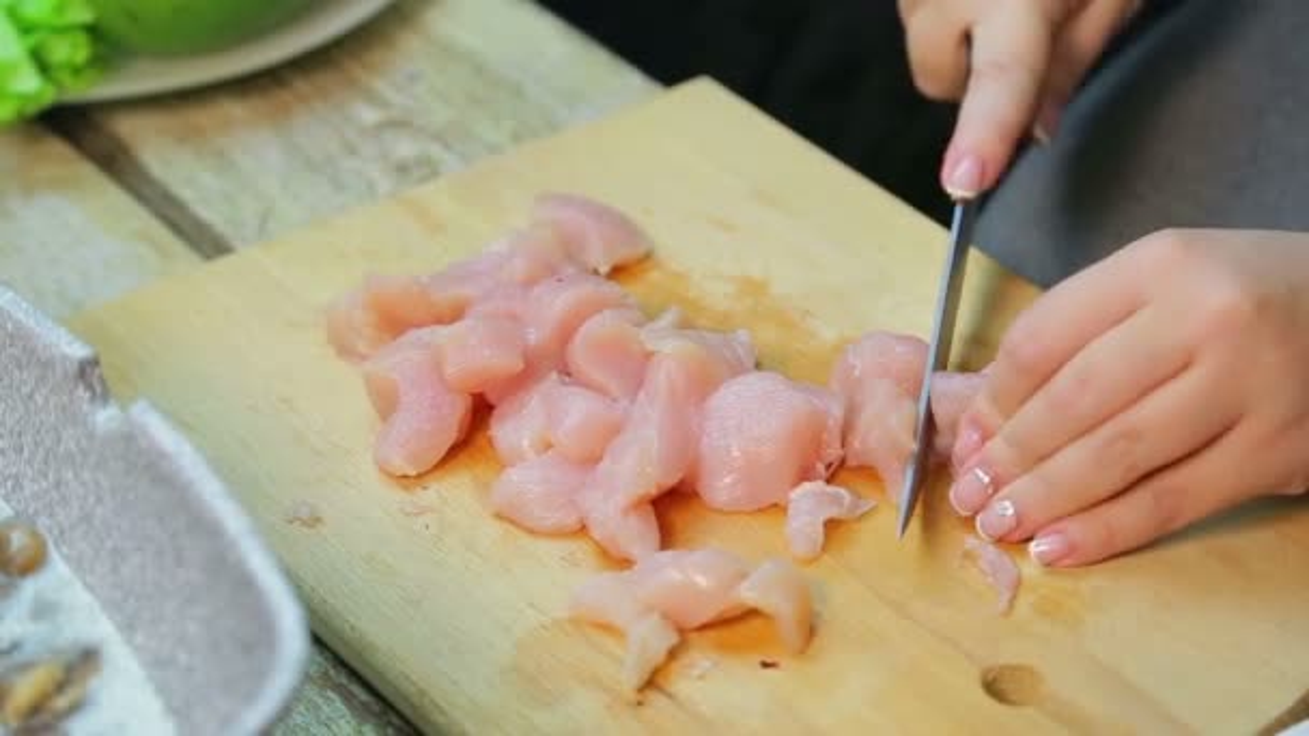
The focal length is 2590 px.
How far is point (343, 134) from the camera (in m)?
0.92
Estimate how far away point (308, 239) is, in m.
0.86
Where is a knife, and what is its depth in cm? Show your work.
Location: (937, 351)
Edge pixels: (903, 536), (967, 201)
Apparent span = sqrt((967 - 903)^2 + (536 - 201)^2) = 341 px
Physical span ≈ 10.0 cm
Distance = focal length * physical span / apparent span = 2590 * 10.0 / 341 = 76.0 cm
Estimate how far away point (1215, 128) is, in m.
0.89
